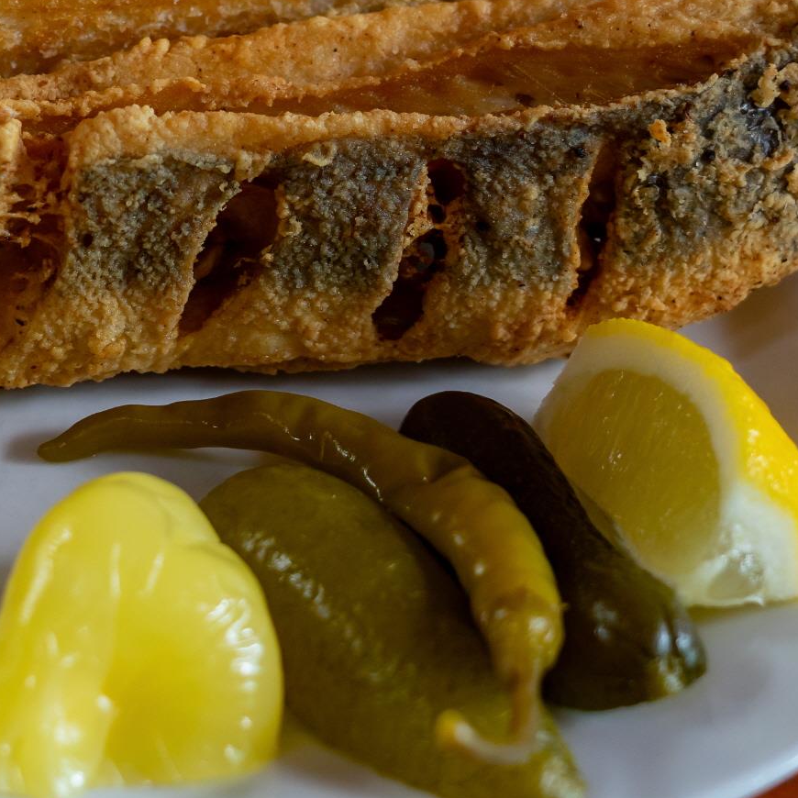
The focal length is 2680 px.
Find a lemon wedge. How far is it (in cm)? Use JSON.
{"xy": [688, 466], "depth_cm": 41.3}
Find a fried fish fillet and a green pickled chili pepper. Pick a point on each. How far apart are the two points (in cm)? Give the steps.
Fried fish fillet: at (153, 215), depth ≈ 43.9 cm
Green pickled chili pepper: at (408, 497), depth ≈ 42.0 cm
Offset in the image plane ≈ 6.0 cm
Depth offset = 43.9 − 42.0 = 1.9 cm
Total distance = √(offset in the image plane² + depth offset²) = √(6.0² + 1.9²) = 6.3 cm
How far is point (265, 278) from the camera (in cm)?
44.6
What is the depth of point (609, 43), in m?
0.463
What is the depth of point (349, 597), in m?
0.395
